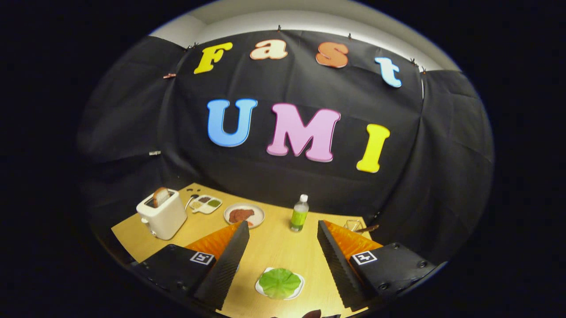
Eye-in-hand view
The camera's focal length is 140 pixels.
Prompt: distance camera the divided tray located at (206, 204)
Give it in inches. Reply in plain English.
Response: In camera coordinates, the divided tray located at (206, 204) has a depth of 26.9 inches.

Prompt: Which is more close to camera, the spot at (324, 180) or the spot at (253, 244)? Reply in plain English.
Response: Of the spot at (324, 180) and the spot at (253, 244), the one in front from the camera's view is the spot at (253, 244).

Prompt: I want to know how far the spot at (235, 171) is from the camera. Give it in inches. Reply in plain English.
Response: The camera's distance to the spot at (235, 171) comes out to 33.8 inches.

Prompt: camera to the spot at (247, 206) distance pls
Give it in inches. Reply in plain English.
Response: The spot at (247, 206) appears at a camera distance of 28.8 inches.

